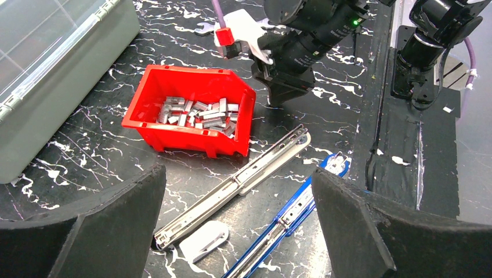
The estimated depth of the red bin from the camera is 425 mm.
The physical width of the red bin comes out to 128 mm.
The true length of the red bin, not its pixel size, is 186 mm.
